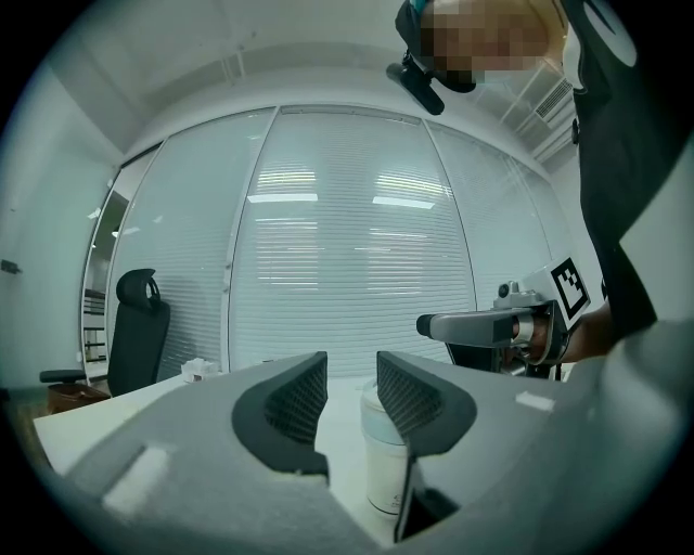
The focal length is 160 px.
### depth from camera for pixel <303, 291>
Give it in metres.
~0.625m.

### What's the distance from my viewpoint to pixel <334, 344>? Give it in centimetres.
~59.8cm.

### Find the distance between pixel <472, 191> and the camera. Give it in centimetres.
~84.0cm.

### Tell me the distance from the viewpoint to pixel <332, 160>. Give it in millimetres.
~763mm.

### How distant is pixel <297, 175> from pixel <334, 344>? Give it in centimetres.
~80.5cm.

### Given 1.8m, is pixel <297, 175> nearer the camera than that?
Yes.

